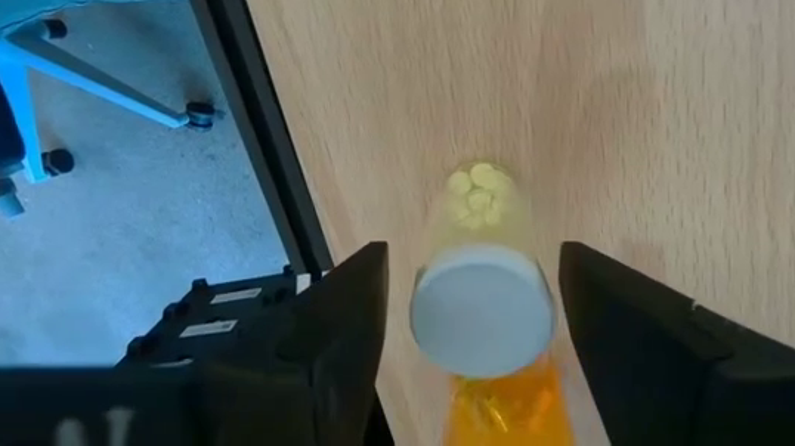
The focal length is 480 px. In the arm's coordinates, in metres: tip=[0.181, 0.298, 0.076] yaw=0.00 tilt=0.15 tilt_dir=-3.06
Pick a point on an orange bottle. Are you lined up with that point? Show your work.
Orange bottle: at (482, 310)
Going straight down, the gripper lands at: (483, 258)
Gap right in the image: about 0.002 m
Gap up in the image: about 0.005 m, after correcting for the viewing angle (in raw pixels, the point is below the landing spot)
Image right, in the arm's axes = (cos(yaw), sin(yaw)) = (cos(0.00), sin(0.00)) = (1.000, 0.000)
Image up, in the arm's axes = (-sin(yaw), cos(yaw)) = (0.000, 1.000)
Move = gap right * image right + gap up * image up = 0.002 * (1.000, 0.000) + 0.005 * (0.000, 1.000) = (0.002, 0.005) m
New position = tip + move = (0.181, 0.298) + (0.002, 0.005) = (0.183, 0.303) m
Length of the move = sqrt(0.002^2 + 0.005^2) = 0.005 m
Lined up (within 0.02 m)? 0.005 < 0.02, so yes
